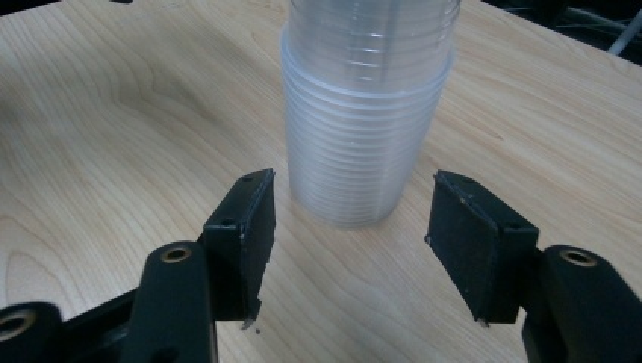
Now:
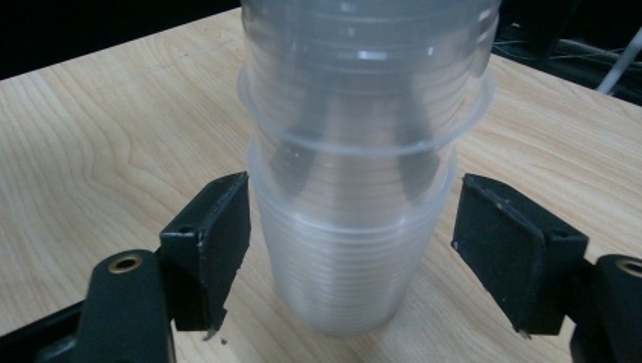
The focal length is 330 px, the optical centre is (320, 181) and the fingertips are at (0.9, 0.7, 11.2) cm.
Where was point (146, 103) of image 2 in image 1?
[163, 38]
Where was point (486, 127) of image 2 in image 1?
[482, 73]
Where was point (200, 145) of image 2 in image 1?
[218, 77]
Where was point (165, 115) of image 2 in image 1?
[183, 49]
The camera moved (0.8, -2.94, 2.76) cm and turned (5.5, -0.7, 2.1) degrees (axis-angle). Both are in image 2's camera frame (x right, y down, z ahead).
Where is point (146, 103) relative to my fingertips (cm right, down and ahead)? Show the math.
Same point in image 1: (163, 38)
Lens distortion: small
Without the rotation = (163, 38) rotated by (-5.5, 0.7, -2.1) degrees = (169, 80)
Disparity in x = 169 - 146 = 23 px
Pixels from centre = 169 - 320 = -151 px
Depth = (focal length * move right - pixels from centre * move ahead) / disparity = (330 * 0.8 - (-151) * 2.76) / 23 = (264 - (-416.76)) / 23 = 680.76 / 23 = 29.6 cm
Right of the camera ≈ -15.8 cm
Down from the camera ≈ -7.0 cm
Offset = (right, down, depth) - fingertips = (-15.8, -7.0, 29.6) - (0.9, 0.7, 11.2) = (-16.7, -7.7, 18.4) cm
Would closing now pinch that exact spot? no
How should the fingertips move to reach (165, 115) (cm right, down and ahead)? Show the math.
Same point in image 1: (183, 49)
Lens distortion: small
Without the rotation = (183, 49) rotated by (-5.5, 0.7, -2.1) degrees = (188, 90)
Disparity in y = 90 - 115 = -25 px
Pixels from centre = 90 - 181 = -91 px
Depth = (focal length * move down - pixels from centre * move ahead) / disparity = (330 * (-2.94) - (-91) * 2.76) / (-25) = (-970.2 - (-251.16)) / (-25) = -719.04 / (-25) = 28.8 cm
Right of the camera = (x - centre x) * depth / focal length = (165 - 320) * 28.8 / 330 = -13.5 cm
Down from the camera = (y - centre y) * depth / focal length = (115 - 181) * 28.8 / 330 = -5.8 cm
Offset = (right, down, depth) - fingertips = (-13.5, -5.8, 28.8) - (0.9, 0.7, 11.2) = (-14.4, -6.5, 17.6) cm
Would closing now pinch that exact spot? no
